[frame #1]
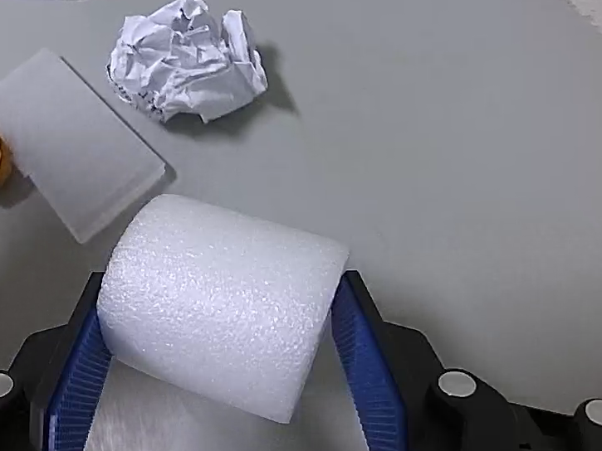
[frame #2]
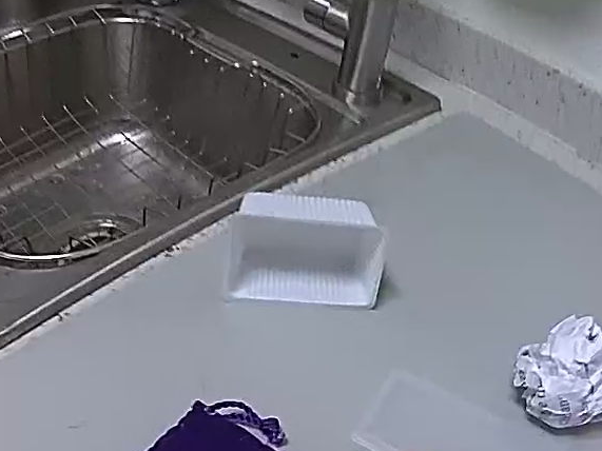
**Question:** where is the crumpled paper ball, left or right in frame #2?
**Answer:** right

